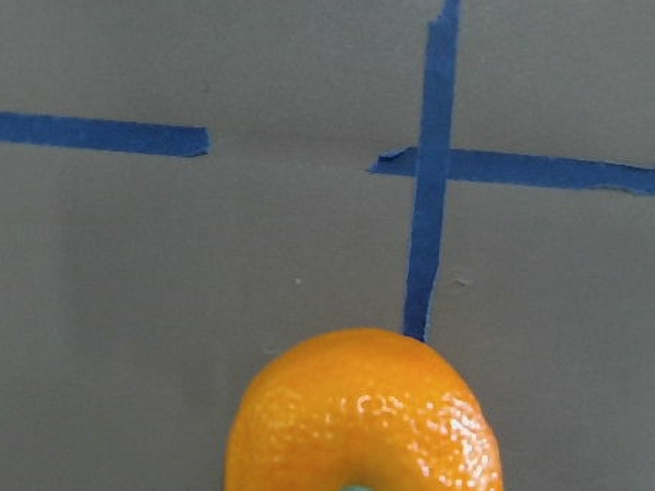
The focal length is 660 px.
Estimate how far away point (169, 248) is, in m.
0.213
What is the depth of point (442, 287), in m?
0.211
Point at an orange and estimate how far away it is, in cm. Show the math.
Pixel: (362, 444)
Edges: (229, 437), (494, 437)
Size in the image = 494 - 229 = 265 px
Physical size ~ 6.7 cm
Depth = focal length * physical size / size in the image = 660 * 6.7 / 265 = 16.7 cm
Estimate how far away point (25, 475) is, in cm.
21.1
